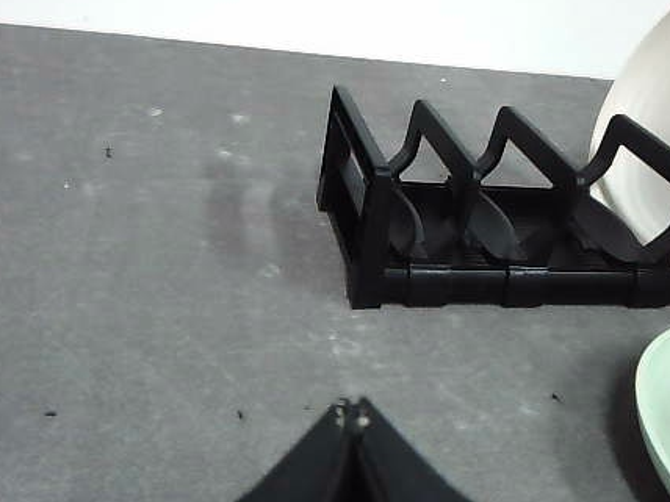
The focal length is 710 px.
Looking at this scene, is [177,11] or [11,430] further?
[177,11]

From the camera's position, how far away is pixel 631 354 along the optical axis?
0.362 meters

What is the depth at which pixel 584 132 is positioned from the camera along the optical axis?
650mm

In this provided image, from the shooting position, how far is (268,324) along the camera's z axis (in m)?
0.342

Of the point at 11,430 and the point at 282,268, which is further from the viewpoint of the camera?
the point at 282,268

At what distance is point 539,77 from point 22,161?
0.550 m

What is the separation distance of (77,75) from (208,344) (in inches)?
13.85

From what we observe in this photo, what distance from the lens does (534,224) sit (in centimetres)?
46.1

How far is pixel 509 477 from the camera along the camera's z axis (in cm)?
27.9

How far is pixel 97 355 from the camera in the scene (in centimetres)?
30.7

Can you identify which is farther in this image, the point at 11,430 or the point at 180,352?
the point at 180,352

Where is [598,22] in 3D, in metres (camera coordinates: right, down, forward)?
(0.285, -0.247, 0.775)

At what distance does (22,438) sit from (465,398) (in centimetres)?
18.1

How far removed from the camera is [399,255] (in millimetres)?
376

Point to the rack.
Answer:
[512,224]

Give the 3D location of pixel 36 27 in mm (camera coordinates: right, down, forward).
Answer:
(-273, -205, 672)

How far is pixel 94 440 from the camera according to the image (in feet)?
0.875
